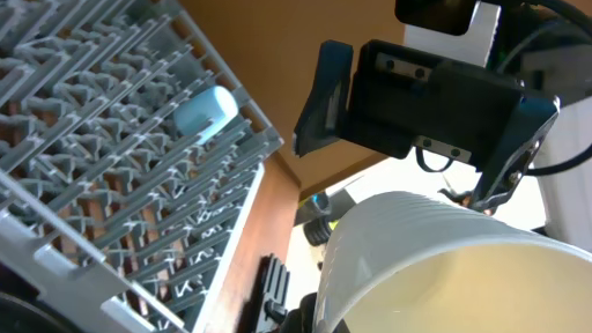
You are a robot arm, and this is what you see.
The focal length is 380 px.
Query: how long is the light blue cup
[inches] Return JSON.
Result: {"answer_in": 4.0}
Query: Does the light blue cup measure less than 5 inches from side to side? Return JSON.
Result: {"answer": true}
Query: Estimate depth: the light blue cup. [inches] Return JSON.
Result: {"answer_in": 23.6}
